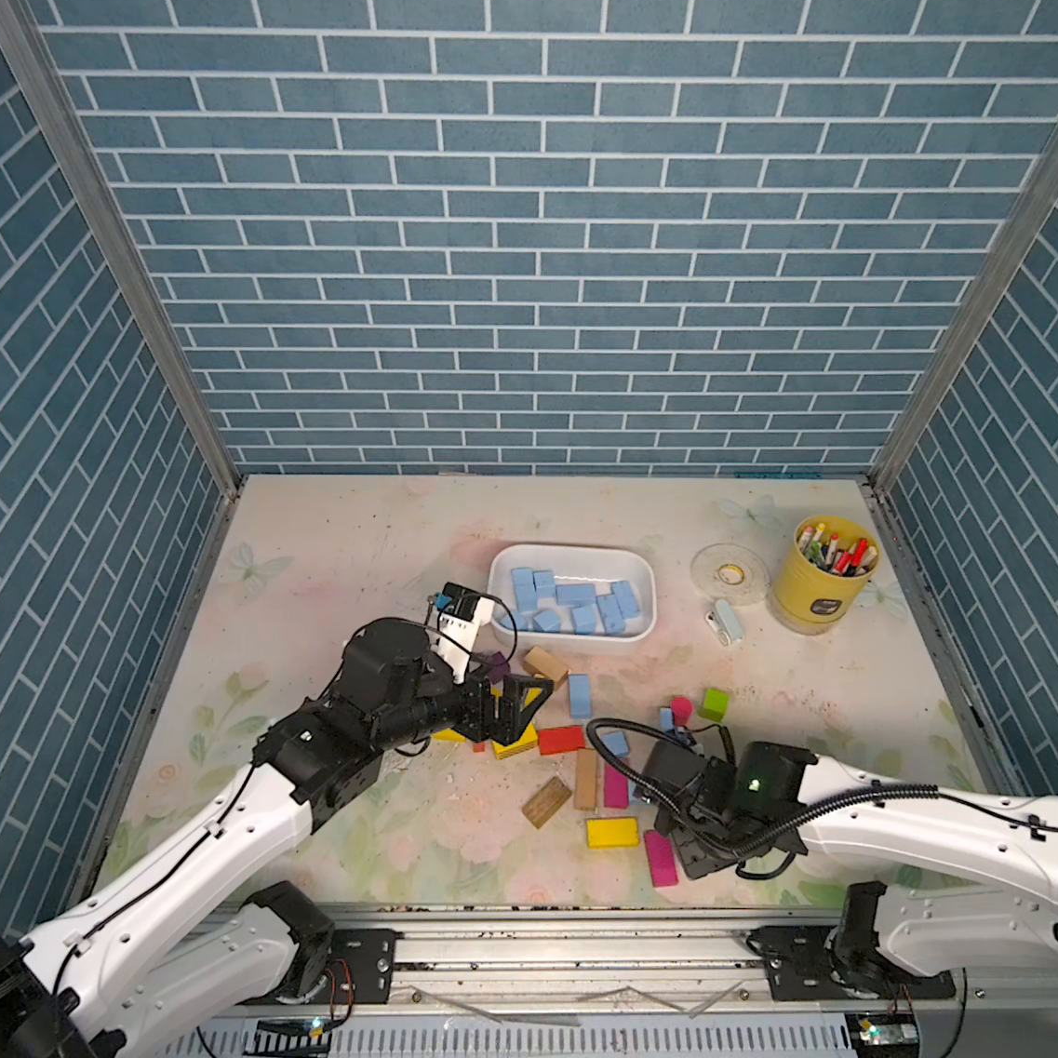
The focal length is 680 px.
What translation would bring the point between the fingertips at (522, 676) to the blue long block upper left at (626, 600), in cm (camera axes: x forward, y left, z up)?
30.6, -15.7, 5.6
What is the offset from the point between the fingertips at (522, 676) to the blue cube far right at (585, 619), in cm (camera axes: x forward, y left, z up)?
27.7, -9.1, 3.0
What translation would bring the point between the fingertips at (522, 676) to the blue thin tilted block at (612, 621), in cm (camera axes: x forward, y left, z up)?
28.2, -13.3, 2.7
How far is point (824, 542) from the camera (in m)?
0.964
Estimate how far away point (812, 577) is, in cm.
93.0
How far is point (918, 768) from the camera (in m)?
0.909
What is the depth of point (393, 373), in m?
1.098
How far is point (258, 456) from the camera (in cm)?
123.3
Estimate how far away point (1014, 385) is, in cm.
94.2
